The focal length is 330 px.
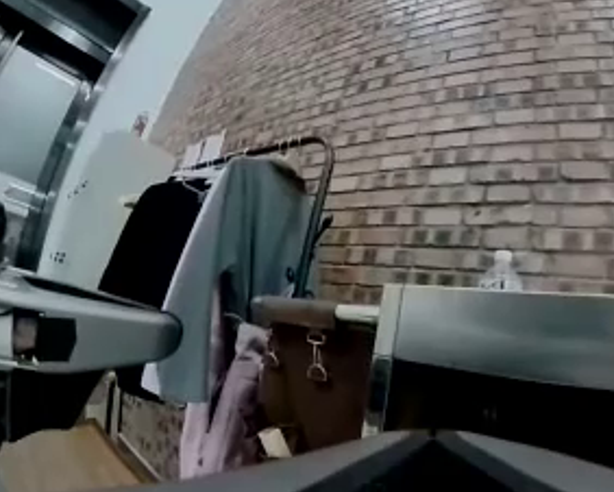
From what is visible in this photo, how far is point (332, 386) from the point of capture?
40.7 cm

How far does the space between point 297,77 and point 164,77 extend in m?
2.109

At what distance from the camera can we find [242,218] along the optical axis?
76.5 centimetres

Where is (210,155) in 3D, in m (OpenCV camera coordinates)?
(-0.542, -0.486, 1.878)

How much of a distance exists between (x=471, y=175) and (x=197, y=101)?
2180mm

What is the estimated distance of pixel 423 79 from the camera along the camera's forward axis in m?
1.022

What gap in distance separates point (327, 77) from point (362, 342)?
131.3cm

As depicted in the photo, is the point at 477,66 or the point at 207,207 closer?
the point at 207,207

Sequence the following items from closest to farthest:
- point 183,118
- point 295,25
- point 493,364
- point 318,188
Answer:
1. point 493,364
2. point 318,188
3. point 295,25
4. point 183,118

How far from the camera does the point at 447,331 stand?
0.909ft

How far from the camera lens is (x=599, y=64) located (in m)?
0.607

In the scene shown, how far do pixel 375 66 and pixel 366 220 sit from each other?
670mm

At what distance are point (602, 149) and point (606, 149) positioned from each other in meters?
0.011

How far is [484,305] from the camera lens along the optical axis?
255 mm

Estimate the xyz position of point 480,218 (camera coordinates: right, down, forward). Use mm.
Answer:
(426, -74, 744)

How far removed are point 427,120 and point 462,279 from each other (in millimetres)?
532

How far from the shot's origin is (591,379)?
0.171 m

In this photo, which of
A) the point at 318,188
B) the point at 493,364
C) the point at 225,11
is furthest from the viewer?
the point at 225,11

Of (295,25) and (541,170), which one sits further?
(295,25)

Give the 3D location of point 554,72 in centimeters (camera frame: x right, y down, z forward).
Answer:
(65.8, -52.7, 69.9)

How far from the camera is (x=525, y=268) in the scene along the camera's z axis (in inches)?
24.77

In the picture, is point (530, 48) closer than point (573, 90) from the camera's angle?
No

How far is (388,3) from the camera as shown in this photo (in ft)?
4.341
